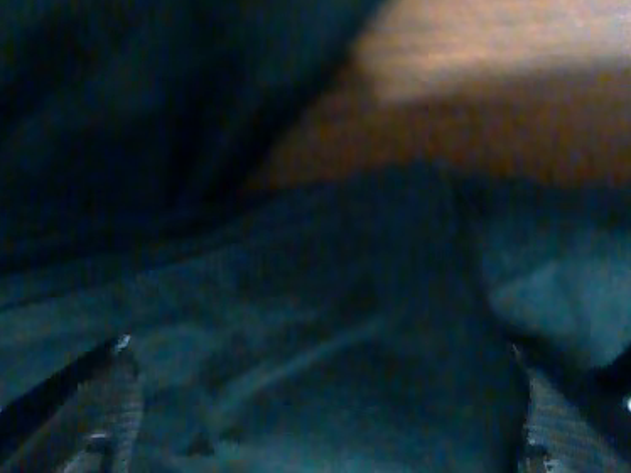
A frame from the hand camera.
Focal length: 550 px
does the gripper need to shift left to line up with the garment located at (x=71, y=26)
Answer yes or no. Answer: yes
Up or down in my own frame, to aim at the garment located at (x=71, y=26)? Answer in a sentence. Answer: It's up.
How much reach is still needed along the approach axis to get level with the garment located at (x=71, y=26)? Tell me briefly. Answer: 6.2 centimetres from the fingertips.
